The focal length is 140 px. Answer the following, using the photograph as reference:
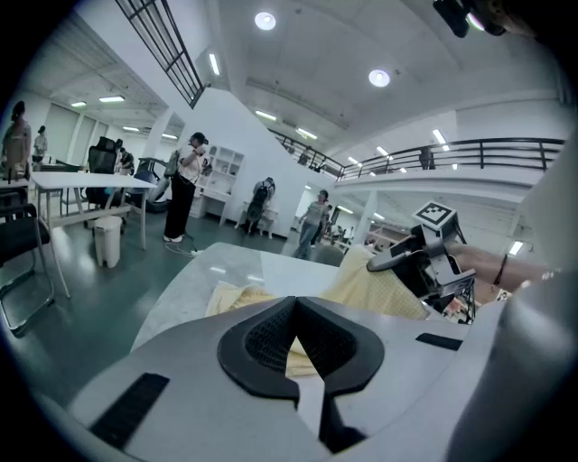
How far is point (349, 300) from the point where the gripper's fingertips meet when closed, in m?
0.185

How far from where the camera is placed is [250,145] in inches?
129.08

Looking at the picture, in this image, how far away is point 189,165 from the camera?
4.735ft

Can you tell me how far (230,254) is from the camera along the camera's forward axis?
476mm

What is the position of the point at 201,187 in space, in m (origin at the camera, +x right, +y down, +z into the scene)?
(-2.167, -1.010, 2.805)

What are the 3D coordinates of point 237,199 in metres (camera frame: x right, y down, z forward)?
(-1.507, -0.815, 3.514)

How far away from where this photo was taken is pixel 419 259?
0.588ft

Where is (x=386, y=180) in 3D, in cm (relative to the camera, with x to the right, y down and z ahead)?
(249.8, -133.6, 312.7)

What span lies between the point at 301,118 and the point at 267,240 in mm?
6981

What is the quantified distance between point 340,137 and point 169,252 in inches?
332.96

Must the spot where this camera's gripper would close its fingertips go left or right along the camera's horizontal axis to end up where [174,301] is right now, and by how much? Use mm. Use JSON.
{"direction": "left", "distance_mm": 236}

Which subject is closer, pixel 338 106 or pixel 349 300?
pixel 349 300

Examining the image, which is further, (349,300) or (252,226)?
(252,226)

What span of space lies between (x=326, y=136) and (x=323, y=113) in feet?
6.336

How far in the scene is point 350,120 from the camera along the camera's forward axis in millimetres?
5173

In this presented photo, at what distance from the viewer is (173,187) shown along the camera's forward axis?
4.749ft

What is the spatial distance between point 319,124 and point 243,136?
523.1cm

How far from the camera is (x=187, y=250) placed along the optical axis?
157.0cm

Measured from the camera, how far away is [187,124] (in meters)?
2.660

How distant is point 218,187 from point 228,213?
758 millimetres

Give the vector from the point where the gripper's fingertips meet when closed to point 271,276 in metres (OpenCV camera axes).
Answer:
(-0.082, 0.103, 0.328)

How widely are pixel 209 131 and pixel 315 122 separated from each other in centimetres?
566.4

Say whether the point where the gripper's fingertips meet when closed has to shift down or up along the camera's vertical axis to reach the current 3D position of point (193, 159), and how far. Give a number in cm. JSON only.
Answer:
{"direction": "up", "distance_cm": 96.5}

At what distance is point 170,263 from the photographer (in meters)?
1.192

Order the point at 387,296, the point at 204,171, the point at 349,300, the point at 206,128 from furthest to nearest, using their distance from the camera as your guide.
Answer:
the point at 206,128
the point at 204,171
the point at 349,300
the point at 387,296

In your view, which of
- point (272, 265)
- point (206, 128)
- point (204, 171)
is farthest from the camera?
point (206, 128)
